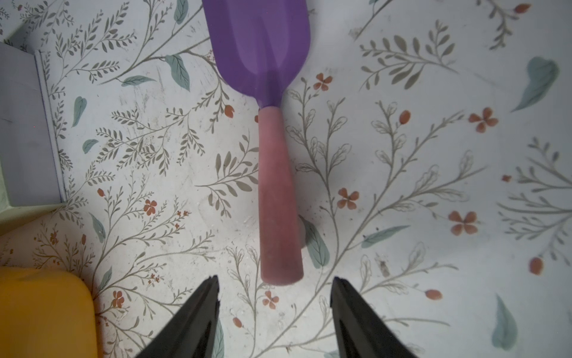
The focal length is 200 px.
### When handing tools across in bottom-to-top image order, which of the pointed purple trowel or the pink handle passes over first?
the pink handle

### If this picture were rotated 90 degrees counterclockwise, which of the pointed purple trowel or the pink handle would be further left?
the pointed purple trowel

